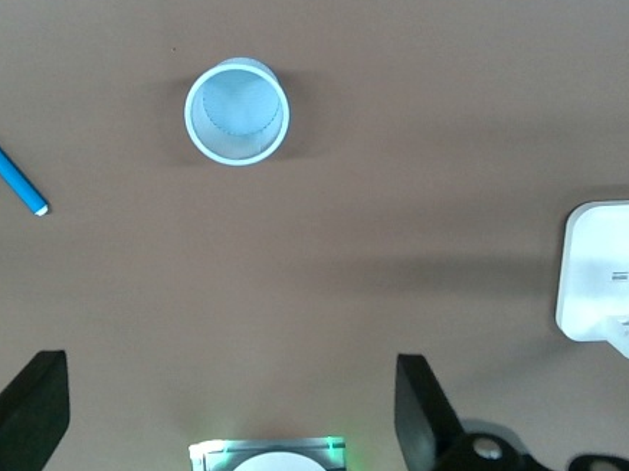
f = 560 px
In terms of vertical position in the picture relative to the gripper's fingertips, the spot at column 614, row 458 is further down.
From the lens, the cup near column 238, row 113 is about 57 centimetres away.
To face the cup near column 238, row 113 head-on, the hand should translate 2 centimetres to the left and 6 centimetres up.
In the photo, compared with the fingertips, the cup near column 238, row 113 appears higher.
